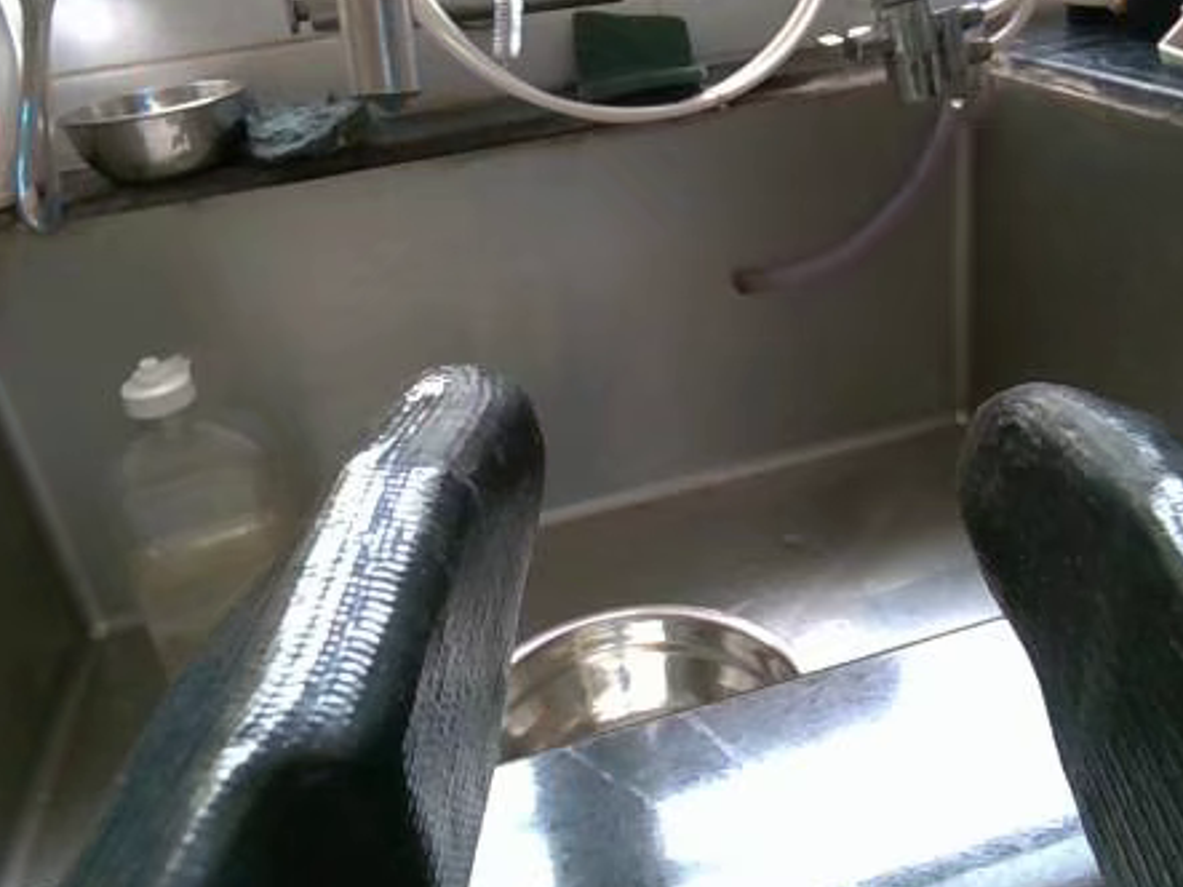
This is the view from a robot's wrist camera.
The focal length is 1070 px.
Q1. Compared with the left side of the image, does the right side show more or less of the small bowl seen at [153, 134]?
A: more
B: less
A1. B

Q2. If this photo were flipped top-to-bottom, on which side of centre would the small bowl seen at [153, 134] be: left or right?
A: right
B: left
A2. B

